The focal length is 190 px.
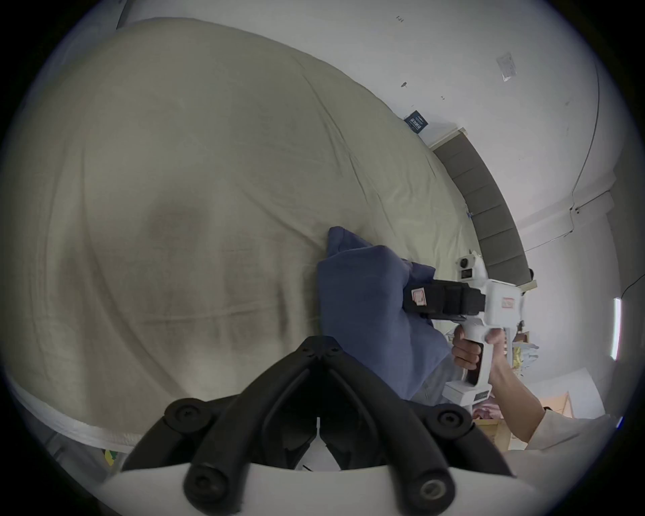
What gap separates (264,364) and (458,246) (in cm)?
71.3

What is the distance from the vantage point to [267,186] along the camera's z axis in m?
0.168

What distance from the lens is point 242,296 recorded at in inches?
4.99

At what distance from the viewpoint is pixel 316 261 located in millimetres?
176

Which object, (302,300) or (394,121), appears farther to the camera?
(394,121)

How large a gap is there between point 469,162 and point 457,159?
0.096m

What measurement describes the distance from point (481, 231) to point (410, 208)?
3.071ft

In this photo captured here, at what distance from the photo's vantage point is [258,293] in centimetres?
13.5

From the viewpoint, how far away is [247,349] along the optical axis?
0.116 m

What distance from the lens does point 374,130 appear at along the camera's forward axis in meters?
0.423

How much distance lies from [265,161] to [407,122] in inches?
53.40

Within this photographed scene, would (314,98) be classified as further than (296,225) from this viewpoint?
Yes

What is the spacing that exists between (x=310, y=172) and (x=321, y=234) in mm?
82

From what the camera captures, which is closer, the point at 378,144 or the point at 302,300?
the point at 302,300

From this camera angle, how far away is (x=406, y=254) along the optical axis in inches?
11.59

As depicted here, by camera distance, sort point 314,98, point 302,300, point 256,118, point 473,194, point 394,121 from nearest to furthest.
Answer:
point 302,300 → point 256,118 → point 314,98 → point 394,121 → point 473,194

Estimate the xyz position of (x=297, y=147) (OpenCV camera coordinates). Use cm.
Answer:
(-3.2, -13.9, 21.1)

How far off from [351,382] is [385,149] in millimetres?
491

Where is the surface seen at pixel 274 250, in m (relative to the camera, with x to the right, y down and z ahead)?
(-0.040, -0.007, 0.154)

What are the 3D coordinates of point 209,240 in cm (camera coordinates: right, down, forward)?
(-8.3, -1.3, 12.3)

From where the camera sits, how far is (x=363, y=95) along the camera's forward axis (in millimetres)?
571

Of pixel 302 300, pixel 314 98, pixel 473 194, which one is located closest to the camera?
pixel 302 300

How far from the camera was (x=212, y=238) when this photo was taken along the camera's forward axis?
12.5 centimetres
